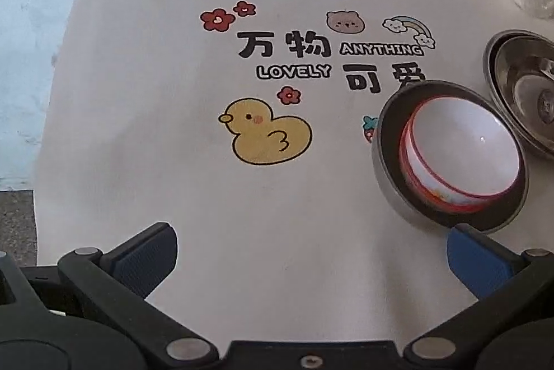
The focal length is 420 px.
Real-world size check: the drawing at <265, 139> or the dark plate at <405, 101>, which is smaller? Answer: drawing
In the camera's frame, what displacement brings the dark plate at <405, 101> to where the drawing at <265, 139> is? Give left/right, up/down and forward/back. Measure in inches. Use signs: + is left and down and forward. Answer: [4.1, 1.1, 0.9]
